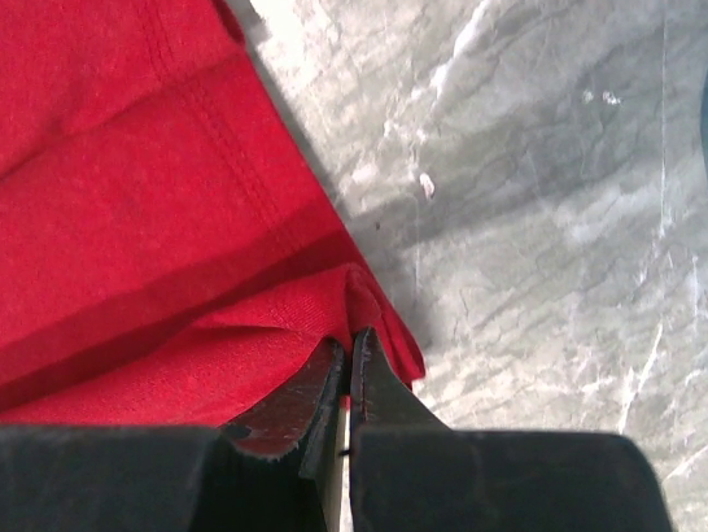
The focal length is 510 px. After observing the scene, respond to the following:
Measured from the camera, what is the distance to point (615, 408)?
0.20 m

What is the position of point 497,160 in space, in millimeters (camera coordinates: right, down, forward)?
(43, -32, 153)

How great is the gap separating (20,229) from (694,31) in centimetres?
21.4

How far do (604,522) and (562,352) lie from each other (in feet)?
0.56

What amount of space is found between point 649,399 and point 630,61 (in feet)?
0.43

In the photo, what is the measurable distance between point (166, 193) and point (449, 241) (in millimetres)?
93

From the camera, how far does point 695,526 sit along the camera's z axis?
0.23 m

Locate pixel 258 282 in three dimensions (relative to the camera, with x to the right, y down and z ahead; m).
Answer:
(-0.033, 0.006, 0.178)

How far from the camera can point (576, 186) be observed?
0.15m

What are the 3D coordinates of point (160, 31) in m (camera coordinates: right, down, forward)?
(-0.052, -0.062, 0.138)

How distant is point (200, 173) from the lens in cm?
16.1

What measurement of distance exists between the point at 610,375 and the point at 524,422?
3.9cm

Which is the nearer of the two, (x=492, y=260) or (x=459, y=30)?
(x=459, y=30)

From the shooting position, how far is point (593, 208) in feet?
0.52

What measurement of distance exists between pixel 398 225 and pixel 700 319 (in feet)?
0.37

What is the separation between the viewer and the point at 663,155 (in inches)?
5.76

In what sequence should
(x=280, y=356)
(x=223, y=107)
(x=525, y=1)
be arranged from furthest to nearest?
1. (x=280, y=356)
2. (x=223, y=107)
3. (x=525, y=1)

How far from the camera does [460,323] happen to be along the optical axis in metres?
0.18

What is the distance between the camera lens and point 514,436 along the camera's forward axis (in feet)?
0.11

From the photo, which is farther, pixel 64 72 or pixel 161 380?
pixel 161 380

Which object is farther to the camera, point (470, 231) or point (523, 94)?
point (470, 231)

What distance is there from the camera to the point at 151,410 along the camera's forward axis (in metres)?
0.19

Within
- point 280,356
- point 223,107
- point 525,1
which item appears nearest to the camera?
point 525,1
